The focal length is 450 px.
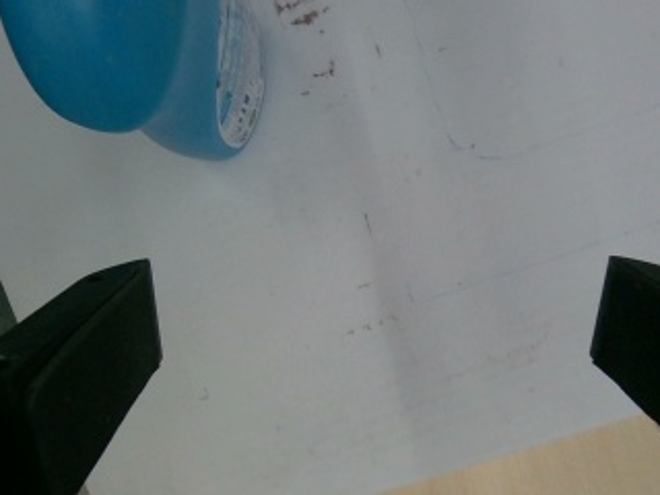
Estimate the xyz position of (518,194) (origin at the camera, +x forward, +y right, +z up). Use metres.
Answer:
(0.284, 0.120, 0.034)

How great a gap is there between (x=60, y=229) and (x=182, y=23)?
0.202 metres

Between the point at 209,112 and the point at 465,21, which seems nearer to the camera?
the point at 209,112

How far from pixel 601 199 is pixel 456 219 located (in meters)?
0.094

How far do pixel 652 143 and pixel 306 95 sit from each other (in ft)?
0.724

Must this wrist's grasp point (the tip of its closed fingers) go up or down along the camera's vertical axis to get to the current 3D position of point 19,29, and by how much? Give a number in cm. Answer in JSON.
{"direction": "up", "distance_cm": 6.3}

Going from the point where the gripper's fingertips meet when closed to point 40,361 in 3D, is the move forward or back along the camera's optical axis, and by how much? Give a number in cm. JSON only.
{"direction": "back", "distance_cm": 5.2}

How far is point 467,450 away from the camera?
303 millimetres

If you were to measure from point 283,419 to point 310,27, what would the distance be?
0.826 ft

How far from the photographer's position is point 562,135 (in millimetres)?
280

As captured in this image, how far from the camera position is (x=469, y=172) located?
0.282 metres

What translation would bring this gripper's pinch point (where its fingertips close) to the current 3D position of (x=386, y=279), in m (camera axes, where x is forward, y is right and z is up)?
(0.178, 0.027, -0.014)

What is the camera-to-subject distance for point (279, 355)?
29.6cm

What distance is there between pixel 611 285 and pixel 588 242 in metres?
0.229

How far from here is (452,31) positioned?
273mm

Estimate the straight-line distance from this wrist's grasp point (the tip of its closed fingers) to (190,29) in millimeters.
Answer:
101

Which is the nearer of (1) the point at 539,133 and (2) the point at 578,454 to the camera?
(1) the point at 539,133

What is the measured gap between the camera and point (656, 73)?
10.83 inches

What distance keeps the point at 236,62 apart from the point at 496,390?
25.5 cm

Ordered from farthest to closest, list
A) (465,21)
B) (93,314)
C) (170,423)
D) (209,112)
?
(170,423)
(465,21)
(209,112)
(93,314)

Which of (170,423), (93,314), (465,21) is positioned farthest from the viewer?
(170,423)

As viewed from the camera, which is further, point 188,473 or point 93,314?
point 188,473

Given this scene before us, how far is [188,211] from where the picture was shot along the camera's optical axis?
11.23 inches

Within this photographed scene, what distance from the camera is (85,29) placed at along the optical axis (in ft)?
0.384

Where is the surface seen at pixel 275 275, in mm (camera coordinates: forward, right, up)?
(290, -35, -18)

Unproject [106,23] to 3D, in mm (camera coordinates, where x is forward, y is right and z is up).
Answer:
(118, -59, 59)

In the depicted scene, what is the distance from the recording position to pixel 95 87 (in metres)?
0.128
